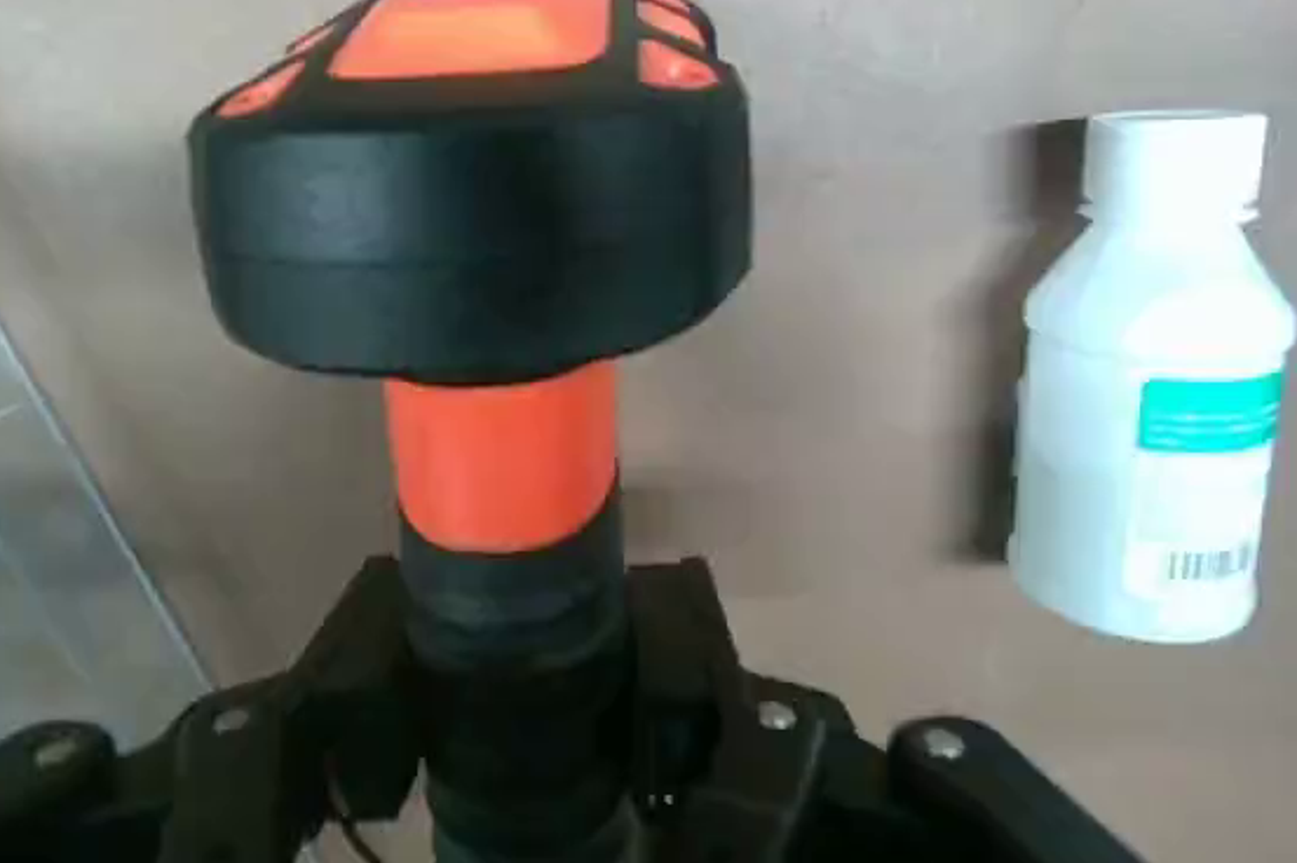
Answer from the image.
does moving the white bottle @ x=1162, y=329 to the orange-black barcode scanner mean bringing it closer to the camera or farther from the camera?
Closer.

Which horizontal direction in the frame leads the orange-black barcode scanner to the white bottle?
Right.

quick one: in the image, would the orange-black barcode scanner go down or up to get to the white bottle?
Down.

